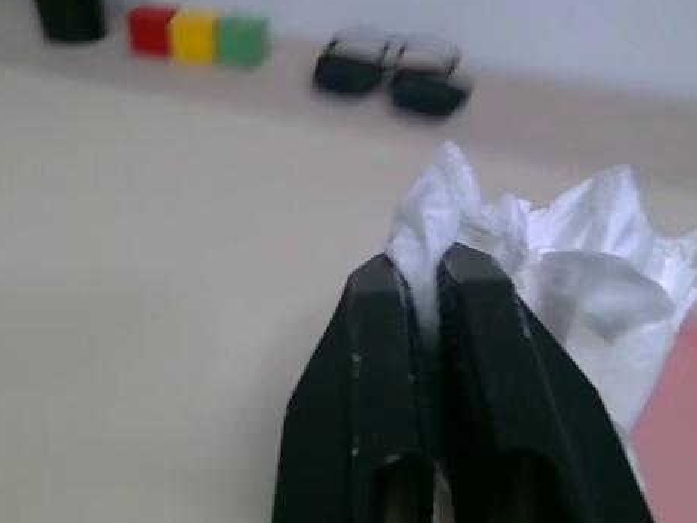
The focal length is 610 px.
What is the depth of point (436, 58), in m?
0.597
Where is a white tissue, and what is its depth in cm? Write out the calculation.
Pixel: (609, 283)
Endpoints: (414, 184), (671, 343)
Apparent size = sqrt((671 - 414)^2 + (343 - 184)^2) = 302 px
True size ≈ 5.0 cm
Distance from the camera = focal length * true size / apparent size = 610 * 5.0 / 302 = 10.1 cm
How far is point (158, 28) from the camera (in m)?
0.575
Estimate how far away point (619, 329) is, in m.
0.098
